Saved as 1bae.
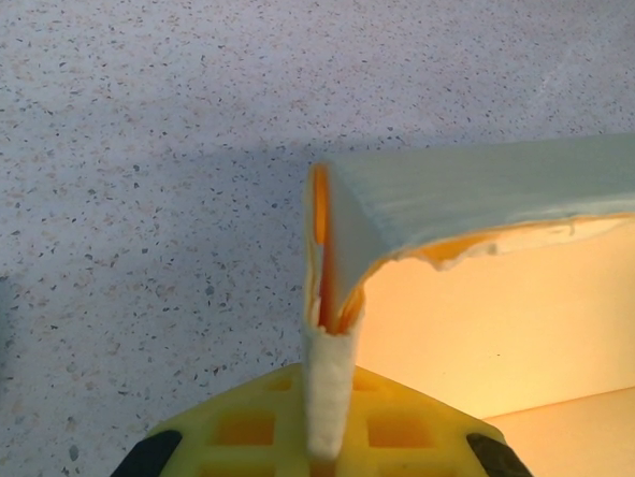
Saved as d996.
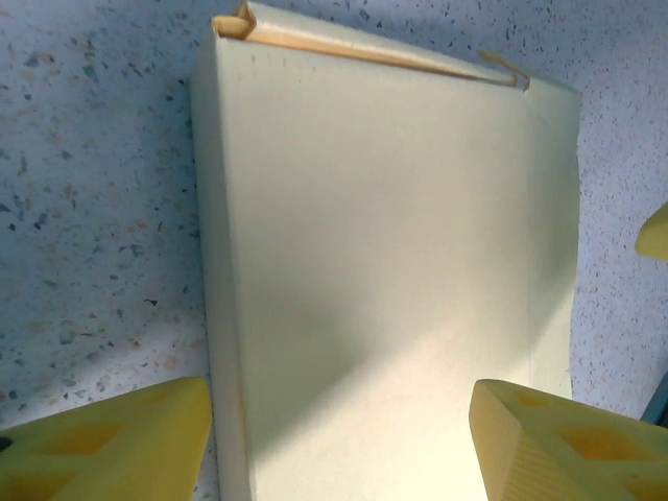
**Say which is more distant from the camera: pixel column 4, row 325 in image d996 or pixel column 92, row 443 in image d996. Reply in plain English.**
Of pixel column 4, row 325 in image d996 and pixel column 92, row 443 in image d996, the more distant from the viewpoint is pixel column 4, row 325 in image d996.

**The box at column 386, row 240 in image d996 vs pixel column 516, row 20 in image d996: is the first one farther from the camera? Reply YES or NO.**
NO

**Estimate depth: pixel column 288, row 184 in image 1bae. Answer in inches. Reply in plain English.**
Pixel column 288, row 184 in image 1bae sits 9.9 inches from the camera.

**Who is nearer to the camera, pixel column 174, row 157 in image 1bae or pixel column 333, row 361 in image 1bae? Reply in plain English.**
Between pixel column 174, row 157 in image 1bae and pixel column 333, row 361 in image 1bae, the lens is nearest to pixel column 333, row 361 in image 1bae.

